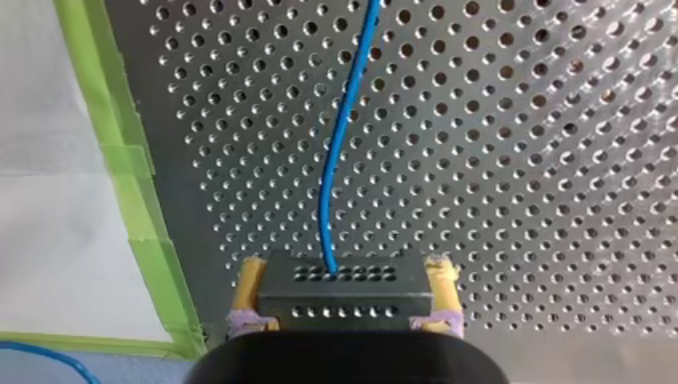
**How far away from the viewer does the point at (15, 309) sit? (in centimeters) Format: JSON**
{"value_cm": 51.9}

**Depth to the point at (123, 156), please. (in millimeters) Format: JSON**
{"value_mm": 388}

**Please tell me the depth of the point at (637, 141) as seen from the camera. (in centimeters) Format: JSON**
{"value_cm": 30.7}

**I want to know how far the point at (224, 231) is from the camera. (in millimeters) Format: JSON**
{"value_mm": 409}

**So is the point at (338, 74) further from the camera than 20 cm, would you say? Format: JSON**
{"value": true}

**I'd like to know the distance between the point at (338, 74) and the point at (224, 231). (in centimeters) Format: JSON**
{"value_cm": 17.0}

